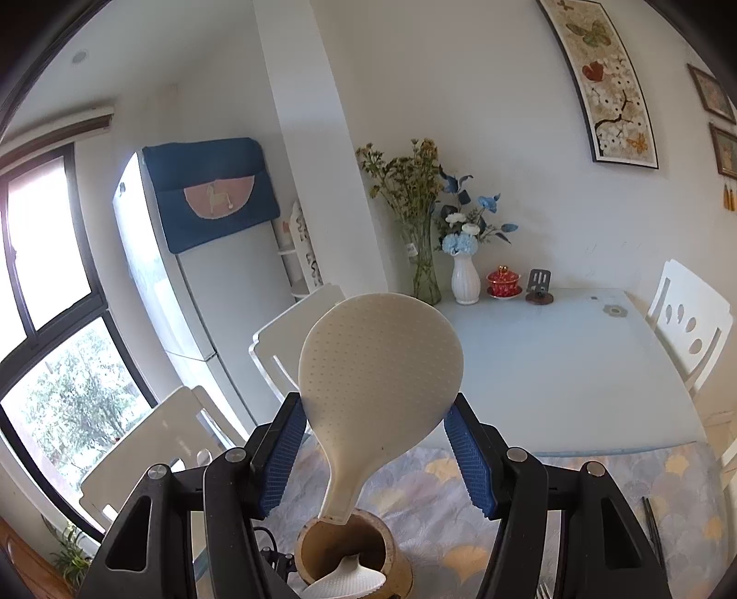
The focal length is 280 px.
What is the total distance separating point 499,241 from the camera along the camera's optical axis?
813mm

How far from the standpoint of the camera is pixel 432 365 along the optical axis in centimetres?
11.2

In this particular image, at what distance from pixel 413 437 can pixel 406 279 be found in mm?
859

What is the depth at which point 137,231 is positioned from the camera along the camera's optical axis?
750mm

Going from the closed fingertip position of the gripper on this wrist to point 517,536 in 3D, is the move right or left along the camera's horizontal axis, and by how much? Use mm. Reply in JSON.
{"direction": "right", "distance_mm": 31}

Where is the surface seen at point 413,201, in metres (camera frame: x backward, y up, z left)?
(-0.804, 0.387, -0.134)

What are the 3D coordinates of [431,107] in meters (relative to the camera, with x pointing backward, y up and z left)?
(-0.677, 0.687, -0.192)

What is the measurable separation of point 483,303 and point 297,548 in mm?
811

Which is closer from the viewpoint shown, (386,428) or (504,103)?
(386,428)

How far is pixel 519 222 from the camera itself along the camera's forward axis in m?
0.76

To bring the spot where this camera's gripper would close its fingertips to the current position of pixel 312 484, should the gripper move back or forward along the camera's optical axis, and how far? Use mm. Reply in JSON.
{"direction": "forward", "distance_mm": 259}

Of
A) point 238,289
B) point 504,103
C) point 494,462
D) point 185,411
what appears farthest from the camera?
point 238,289

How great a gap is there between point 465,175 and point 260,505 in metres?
0.91

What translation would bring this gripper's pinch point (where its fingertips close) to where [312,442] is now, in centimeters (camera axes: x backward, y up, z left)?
(-34.1, -16.9, 10.5)

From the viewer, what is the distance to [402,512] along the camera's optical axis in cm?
31.7

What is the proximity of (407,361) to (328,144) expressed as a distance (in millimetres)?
832

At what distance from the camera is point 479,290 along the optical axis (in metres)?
0.84

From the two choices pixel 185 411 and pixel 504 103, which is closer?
pixel 185 411

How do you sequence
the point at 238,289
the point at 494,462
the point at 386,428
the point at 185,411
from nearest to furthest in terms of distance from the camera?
1. the point at 494,462
2. the point at 386,428
3. the point at 185,411
4. the point at 238,289

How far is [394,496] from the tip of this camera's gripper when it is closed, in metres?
0.29

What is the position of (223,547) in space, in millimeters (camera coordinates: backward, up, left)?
(-40, -47, 31)

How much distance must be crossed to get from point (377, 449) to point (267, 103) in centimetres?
135.3

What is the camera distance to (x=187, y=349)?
0.94 metres

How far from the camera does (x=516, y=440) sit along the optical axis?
1.227ft

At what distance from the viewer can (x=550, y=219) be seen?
27.81 inches

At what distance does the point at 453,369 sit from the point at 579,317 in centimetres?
73.6

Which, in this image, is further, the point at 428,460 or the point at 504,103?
the point at 504,103
